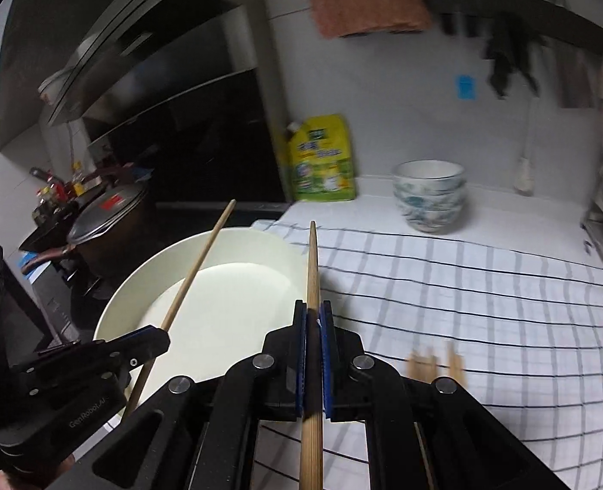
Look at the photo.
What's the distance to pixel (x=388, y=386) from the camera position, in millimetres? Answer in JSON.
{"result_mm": 64}
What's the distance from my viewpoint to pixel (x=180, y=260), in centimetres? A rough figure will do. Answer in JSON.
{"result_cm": 38}
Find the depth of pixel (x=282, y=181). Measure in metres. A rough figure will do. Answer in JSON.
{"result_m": 0.52}
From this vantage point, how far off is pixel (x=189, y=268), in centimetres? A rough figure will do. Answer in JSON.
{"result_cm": 39}
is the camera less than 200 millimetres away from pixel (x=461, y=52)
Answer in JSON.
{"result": false}
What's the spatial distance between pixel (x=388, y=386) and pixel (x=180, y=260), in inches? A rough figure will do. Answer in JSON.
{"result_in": 15}
